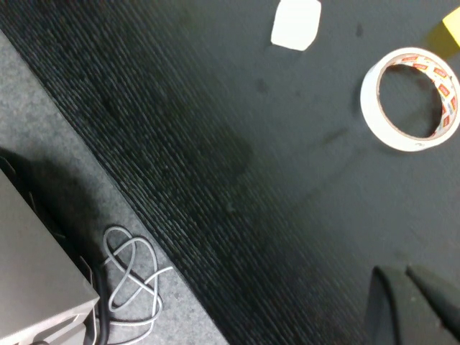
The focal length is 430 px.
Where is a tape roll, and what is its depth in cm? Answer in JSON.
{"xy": [415, 57], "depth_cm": 40.7}
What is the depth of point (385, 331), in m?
0.10
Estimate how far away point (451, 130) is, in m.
0.40
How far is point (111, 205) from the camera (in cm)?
112.2
